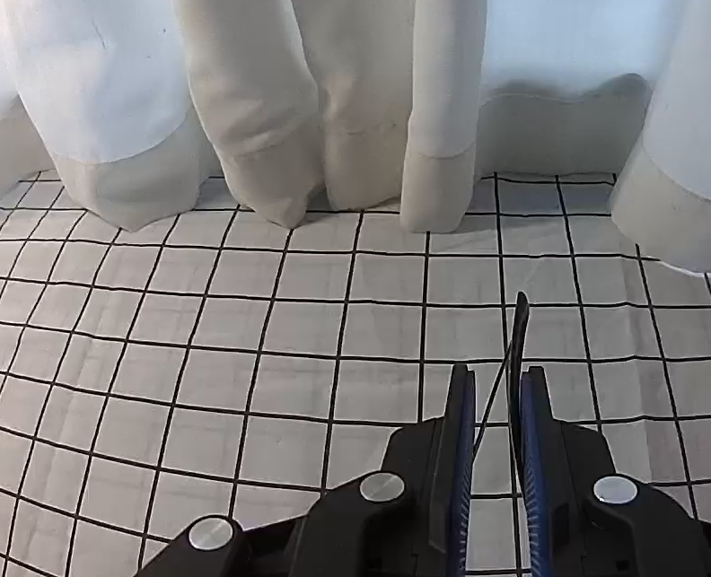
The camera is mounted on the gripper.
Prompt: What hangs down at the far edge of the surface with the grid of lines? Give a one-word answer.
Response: Curtains

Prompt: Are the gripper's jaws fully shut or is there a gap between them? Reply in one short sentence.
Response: The gripper is partly open, with a gap between its jaws.

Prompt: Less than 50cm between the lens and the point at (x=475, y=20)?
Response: Yes.

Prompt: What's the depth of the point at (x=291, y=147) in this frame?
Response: Approx. 34.3cm.

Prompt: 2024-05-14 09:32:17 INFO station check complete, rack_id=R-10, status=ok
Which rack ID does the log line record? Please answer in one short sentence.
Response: The rack ID recorded is R-10.

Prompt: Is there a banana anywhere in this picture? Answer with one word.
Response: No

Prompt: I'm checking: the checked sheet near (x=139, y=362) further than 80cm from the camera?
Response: No.

